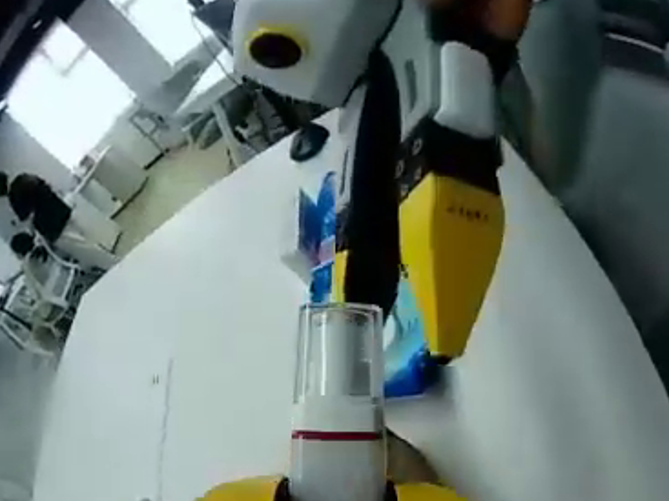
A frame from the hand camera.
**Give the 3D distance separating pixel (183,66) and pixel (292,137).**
Somewhere around 3.714 meters.

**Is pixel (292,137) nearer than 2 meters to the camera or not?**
yep

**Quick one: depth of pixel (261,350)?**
About 0.450 meters from the camera.

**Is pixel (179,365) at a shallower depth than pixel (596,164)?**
nope

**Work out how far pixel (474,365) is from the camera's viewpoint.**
0.301 meters or so.

